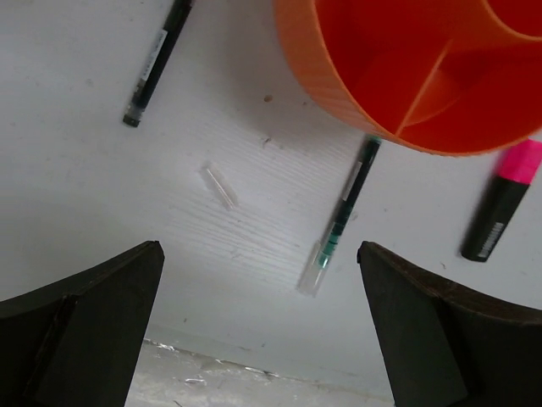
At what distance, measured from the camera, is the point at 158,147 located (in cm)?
21.0

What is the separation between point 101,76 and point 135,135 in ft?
0.121

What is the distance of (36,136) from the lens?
0.642 ft

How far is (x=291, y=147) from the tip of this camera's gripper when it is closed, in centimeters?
9.7

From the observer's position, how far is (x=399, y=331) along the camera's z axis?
10.0 cm

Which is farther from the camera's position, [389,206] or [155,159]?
[389,206]

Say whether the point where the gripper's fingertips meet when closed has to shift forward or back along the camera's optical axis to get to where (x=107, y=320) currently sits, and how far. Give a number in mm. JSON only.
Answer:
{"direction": "back", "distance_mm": 53}

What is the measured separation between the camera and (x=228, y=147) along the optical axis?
21.8cm

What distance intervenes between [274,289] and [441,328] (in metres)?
0.197

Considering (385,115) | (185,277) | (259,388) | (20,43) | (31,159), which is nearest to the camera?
(385,115)

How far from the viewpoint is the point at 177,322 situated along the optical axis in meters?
0.260

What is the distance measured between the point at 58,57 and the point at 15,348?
17.9cm

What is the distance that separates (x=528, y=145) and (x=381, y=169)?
0.367 ft

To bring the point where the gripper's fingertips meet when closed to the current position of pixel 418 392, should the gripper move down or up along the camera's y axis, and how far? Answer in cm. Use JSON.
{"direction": "down", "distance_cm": 3.3}

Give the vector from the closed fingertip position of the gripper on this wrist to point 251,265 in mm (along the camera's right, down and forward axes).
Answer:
(-11, 28, 104)

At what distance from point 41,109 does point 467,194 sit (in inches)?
12.00

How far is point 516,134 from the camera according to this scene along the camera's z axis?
149 millimetres

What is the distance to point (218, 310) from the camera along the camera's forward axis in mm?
262

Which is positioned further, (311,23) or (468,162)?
(468,162)

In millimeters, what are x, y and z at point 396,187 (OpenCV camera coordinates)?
(94, -16, 251)

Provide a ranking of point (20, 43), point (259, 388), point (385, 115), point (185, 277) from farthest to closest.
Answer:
point (259, 388) → point (185, 277) → point (20, 43) → point (385, 115)

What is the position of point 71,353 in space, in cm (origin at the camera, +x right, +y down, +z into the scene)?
(-4.9, 3.5, 7.9)

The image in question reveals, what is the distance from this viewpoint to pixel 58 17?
17.7cm

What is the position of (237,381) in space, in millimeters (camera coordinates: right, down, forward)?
(-32, 152, 291)

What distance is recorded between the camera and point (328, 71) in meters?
0.127

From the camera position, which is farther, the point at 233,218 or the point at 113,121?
the point at 233,218

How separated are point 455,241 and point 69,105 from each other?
0.301 m
